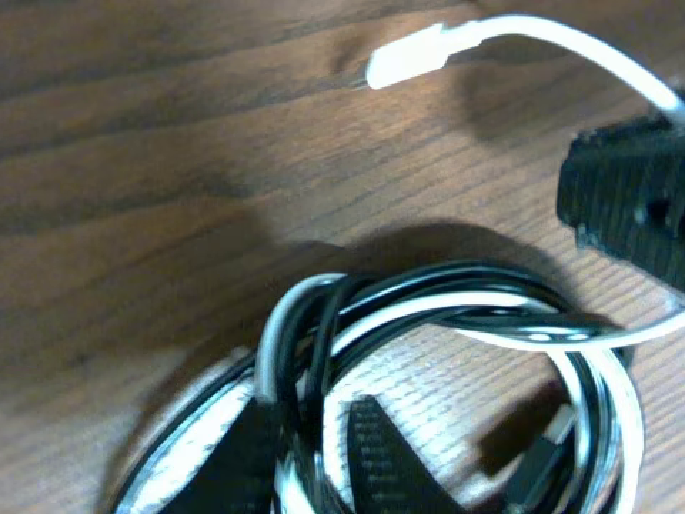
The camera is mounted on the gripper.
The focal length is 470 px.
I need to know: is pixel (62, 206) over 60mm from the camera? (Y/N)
Y
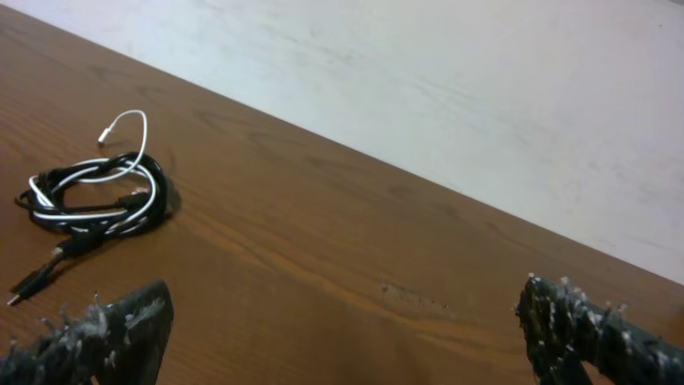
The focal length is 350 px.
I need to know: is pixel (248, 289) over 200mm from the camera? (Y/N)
Y
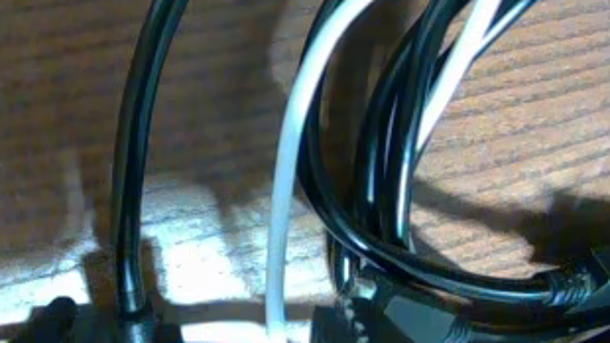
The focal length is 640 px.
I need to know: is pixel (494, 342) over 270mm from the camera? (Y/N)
N
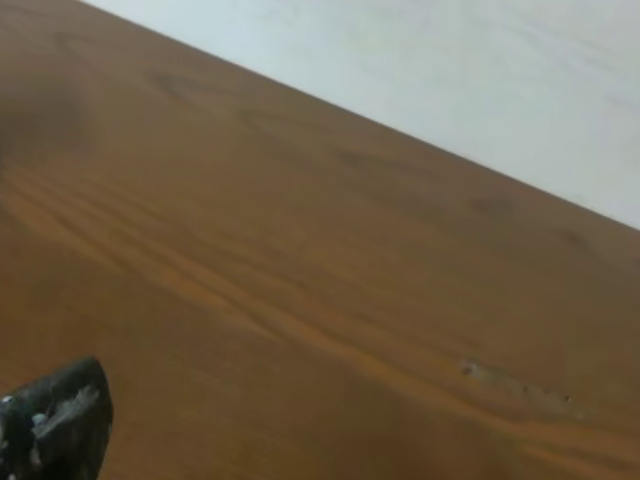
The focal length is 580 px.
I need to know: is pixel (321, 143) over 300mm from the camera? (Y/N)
Y
